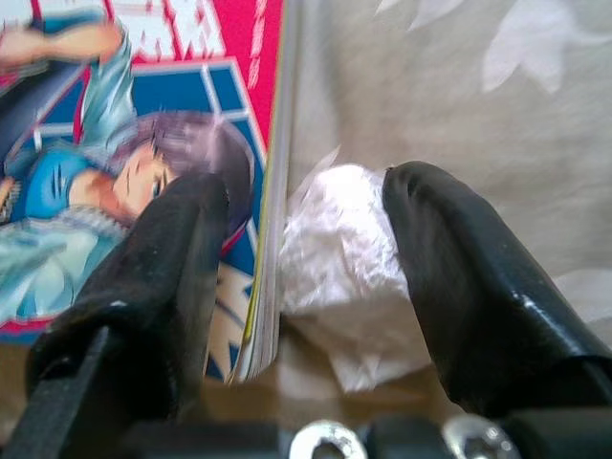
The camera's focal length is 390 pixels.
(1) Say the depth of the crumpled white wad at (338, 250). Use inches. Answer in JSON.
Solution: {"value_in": 4.3}
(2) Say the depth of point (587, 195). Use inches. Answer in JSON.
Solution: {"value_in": 4.1}
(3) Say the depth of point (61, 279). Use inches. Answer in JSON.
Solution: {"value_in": 5.0}
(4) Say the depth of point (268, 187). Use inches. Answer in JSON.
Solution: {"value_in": 4.5}
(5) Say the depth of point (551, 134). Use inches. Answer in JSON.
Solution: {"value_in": 4.3}
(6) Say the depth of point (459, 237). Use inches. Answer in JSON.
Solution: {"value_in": 2.5}
